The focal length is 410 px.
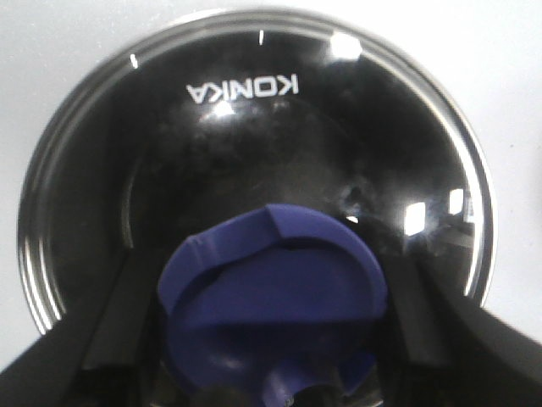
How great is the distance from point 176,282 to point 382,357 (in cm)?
4.9

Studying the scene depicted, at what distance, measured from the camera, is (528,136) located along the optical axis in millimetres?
250

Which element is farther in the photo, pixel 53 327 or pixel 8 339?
pixel 8 339

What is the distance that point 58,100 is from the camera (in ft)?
0.749

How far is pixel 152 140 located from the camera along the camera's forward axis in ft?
0.671

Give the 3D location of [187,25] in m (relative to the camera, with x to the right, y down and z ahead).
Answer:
(-0.032, -0.061, 0.160)

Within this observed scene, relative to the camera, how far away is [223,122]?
213 millimetres

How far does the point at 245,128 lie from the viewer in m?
0.216

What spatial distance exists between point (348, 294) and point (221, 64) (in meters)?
0.118

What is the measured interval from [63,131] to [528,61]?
250 millimetres

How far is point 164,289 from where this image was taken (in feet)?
0.302

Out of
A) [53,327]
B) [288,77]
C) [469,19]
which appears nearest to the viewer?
[53,327]

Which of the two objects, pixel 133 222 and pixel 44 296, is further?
pixel 133 222

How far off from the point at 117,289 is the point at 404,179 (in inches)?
5.58

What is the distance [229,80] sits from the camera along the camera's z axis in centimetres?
18.7

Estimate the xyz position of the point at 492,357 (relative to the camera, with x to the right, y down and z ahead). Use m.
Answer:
(0.038, 0.030, 0.073)

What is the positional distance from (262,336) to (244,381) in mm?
11

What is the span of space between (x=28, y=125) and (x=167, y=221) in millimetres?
92

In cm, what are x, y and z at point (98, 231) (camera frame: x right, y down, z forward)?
(-7.7, 2.1, 18.6)

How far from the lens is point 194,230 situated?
23.3cm

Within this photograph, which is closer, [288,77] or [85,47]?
[288,77]

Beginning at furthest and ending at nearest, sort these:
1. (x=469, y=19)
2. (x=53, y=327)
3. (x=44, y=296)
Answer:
1. (x=469, y=19)
2. (x=44, y=296)
3. (x=53, y=327)

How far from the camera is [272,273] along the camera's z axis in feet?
0.306
